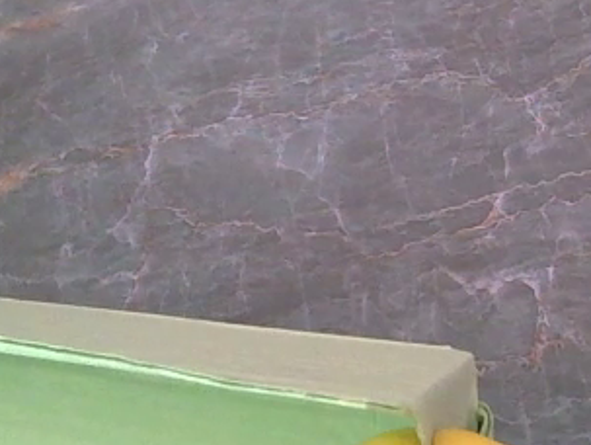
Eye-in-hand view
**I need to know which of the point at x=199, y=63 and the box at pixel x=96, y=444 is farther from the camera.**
The point at x=199, y=63.

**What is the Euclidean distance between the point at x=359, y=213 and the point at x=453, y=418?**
6.2 inches.

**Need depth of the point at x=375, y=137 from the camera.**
10.9 inches.

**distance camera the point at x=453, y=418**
4.0 inches.

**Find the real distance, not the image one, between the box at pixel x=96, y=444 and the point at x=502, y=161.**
6.4 inches.

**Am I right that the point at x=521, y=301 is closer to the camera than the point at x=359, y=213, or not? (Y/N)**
Y.

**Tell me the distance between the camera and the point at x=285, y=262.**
10.1 inches.

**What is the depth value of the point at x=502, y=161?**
9.9 inches.

